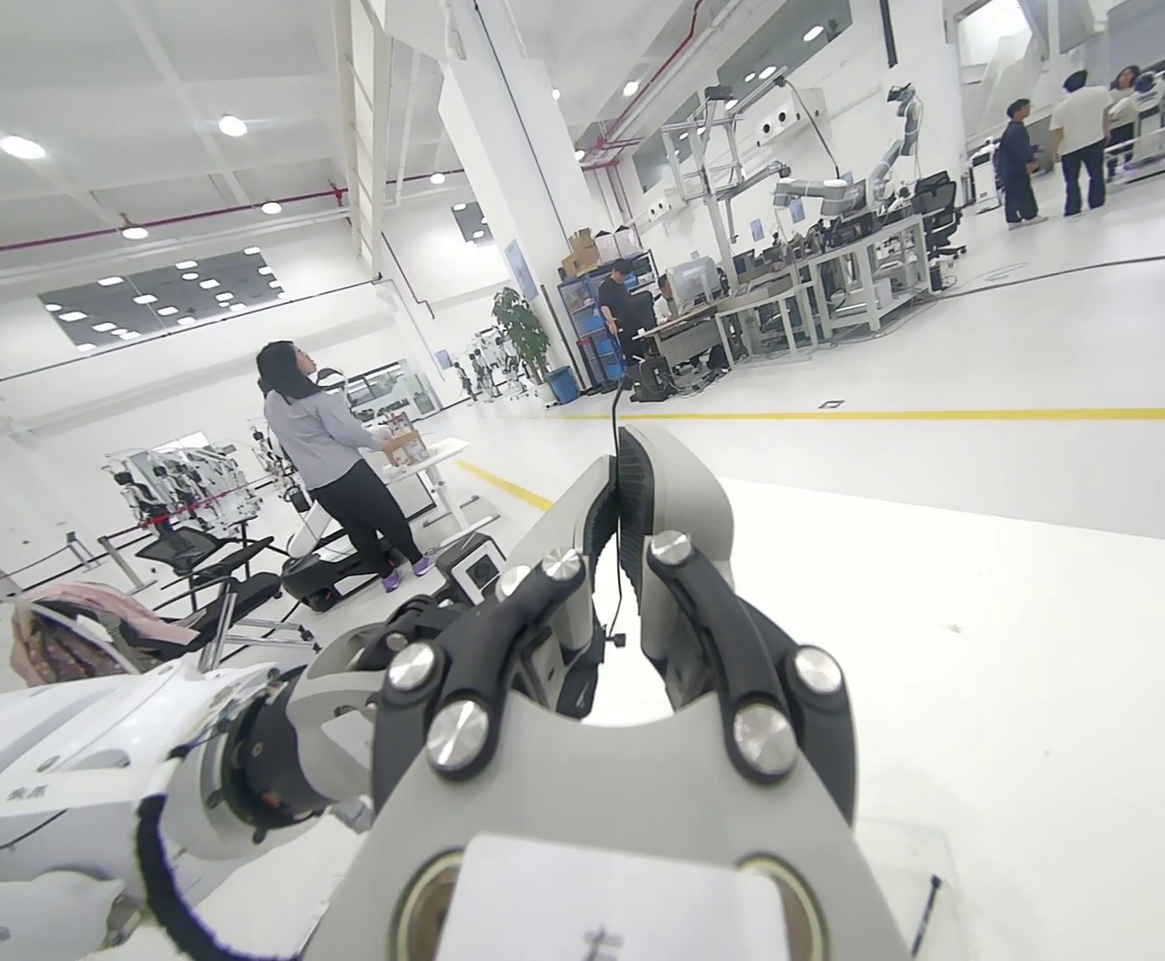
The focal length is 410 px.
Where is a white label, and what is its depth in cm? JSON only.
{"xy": [528, 899], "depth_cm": 4.8}
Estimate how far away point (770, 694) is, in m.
0.069
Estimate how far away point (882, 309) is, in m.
3.583
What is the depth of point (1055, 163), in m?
4.473
